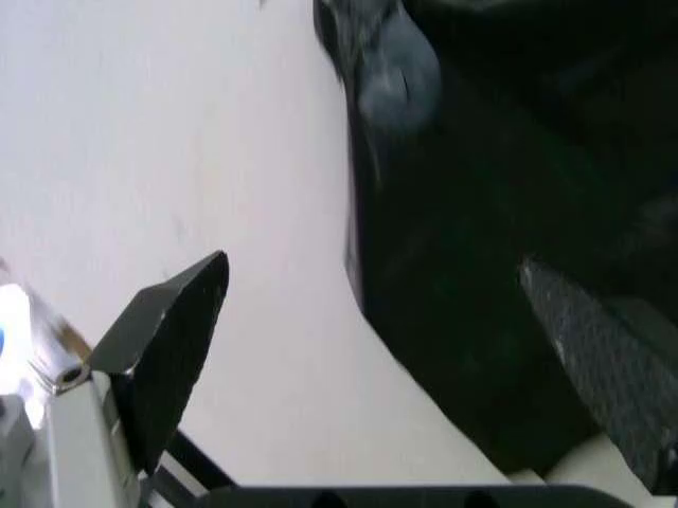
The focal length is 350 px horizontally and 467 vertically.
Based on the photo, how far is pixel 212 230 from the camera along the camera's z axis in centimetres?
49.1

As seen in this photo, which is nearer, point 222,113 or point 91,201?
point 222,113

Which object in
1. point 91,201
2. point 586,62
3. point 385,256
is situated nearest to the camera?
point 586,62

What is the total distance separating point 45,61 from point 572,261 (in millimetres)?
654

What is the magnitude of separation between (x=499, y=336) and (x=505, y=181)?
0.126m

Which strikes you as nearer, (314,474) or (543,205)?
(543,205)

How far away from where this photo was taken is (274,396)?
1.992ft

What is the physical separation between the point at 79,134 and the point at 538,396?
0.654m

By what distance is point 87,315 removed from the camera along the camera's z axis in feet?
2.358

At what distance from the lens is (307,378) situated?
0.554 meters

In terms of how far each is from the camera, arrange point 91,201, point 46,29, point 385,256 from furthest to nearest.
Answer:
point 91,201 → point 46,29 → point 385,256

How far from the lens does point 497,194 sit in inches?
11.43

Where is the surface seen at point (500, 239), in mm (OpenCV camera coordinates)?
(146, -11, 306)

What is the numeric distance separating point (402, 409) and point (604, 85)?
1.265 ft

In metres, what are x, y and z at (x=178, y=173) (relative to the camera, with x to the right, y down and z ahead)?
(-0.216, -0.085, 0.467)

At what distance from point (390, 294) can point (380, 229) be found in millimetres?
57

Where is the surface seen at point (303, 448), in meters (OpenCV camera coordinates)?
(-0.063, 0.271, 0.645)

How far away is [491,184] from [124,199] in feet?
1.696

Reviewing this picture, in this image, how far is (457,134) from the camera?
28.1 cm

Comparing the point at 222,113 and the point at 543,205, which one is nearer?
the point at 543,205

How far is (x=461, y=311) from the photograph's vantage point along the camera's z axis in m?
0.347

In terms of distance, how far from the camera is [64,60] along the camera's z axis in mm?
450

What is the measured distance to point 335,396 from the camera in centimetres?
54.8
